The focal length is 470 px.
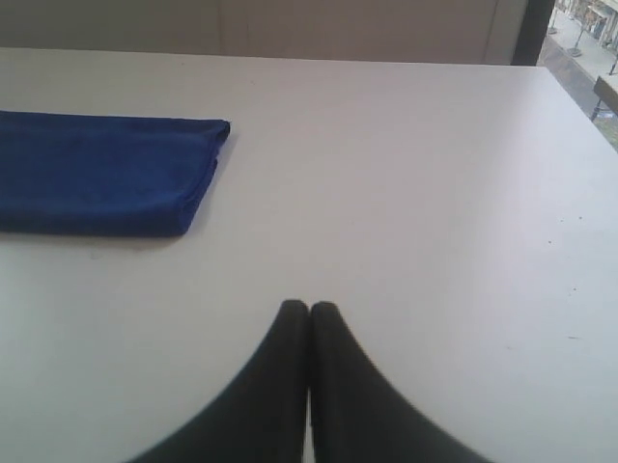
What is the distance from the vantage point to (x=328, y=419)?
0.231ft

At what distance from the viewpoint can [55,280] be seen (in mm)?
340

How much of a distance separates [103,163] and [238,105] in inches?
7.41

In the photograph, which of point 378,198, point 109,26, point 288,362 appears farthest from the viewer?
point 109,26

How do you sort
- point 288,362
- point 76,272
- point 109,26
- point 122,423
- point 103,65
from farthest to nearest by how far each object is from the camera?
1. point 109,26
2. point 103,65
3. point 76,272
4. point 122,423
5. point 288,362

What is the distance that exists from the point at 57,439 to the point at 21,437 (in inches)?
0.76

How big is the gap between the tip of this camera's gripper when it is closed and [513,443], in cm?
18.8

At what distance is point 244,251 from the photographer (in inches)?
14.40

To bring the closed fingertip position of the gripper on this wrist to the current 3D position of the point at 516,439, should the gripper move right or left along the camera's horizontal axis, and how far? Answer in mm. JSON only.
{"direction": "right", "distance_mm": 109}

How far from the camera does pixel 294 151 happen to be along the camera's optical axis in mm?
489

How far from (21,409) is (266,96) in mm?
434

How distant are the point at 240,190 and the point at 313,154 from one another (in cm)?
9.3

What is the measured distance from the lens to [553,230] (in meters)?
0.390

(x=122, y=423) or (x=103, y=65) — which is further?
(x=103, y=65)

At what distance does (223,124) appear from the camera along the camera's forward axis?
494mm

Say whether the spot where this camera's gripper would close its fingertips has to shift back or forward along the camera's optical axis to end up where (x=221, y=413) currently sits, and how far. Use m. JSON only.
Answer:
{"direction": "back", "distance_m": 0.050}

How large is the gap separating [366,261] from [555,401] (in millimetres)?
146

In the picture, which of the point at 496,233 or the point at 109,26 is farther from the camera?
the point at 109,26

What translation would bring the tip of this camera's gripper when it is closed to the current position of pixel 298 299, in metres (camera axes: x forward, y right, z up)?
(0.204, -0.006, -0.028)

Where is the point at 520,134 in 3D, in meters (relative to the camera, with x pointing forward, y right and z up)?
(0.524, 0.233, 0.085)

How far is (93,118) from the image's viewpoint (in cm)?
51.6

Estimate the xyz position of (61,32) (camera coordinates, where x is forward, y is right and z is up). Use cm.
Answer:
(82.2, -42.2, 30.8)

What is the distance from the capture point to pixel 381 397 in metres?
0.076

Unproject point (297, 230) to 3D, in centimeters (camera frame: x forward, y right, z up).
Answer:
(38.6, -0.8, -1.5)

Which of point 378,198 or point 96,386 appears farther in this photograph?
point 378,198

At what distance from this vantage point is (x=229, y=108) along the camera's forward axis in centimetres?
56.9

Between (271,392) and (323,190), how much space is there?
0.359 m
